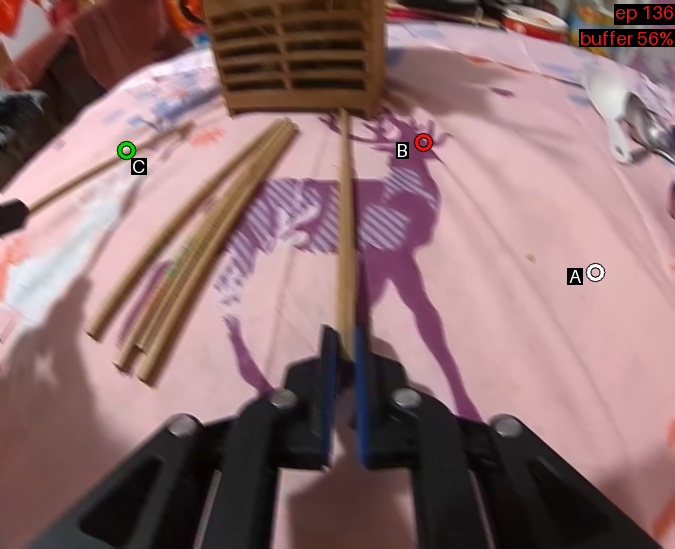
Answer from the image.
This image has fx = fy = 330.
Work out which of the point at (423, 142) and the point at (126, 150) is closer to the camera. the point at (423, 142)
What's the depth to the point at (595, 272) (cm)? about 13.0cm
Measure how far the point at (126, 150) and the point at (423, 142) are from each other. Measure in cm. about 27.6cm
